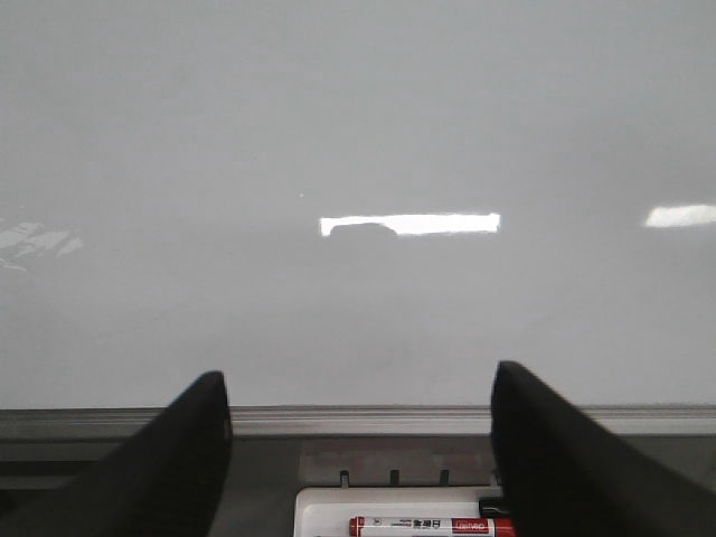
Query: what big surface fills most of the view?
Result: a shiny whiteboard
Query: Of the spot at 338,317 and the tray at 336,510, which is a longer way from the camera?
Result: the tray at 336,510
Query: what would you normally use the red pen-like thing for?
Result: writing or drawing
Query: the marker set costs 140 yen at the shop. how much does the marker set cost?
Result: the marker set costs 140 yen.
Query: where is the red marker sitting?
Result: the red marker is in a white tray at the bottom.
